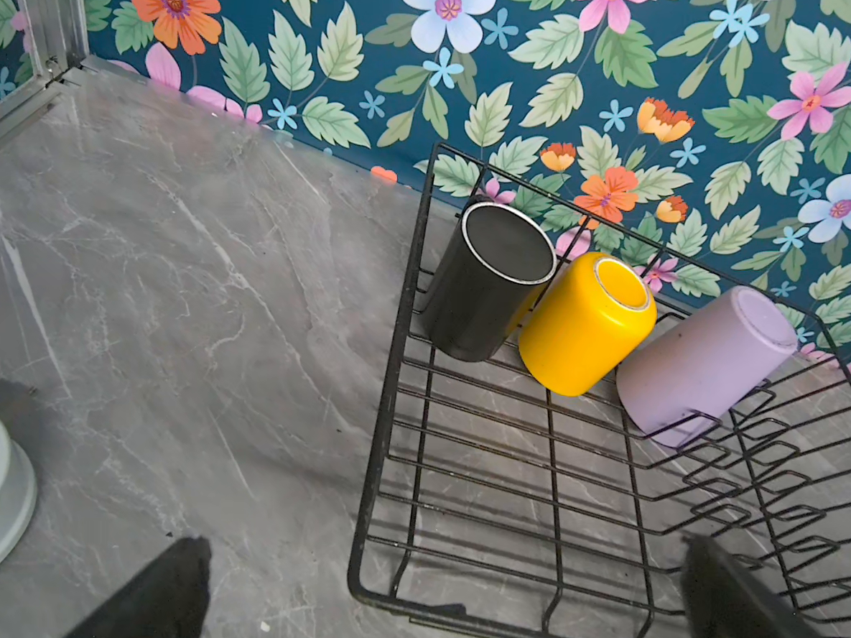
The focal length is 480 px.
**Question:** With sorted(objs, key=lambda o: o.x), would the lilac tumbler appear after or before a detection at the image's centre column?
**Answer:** after

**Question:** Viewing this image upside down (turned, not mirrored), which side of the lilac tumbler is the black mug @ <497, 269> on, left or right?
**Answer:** right

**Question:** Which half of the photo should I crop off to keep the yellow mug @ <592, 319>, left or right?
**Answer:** left

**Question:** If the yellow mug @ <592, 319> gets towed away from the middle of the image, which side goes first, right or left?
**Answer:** right

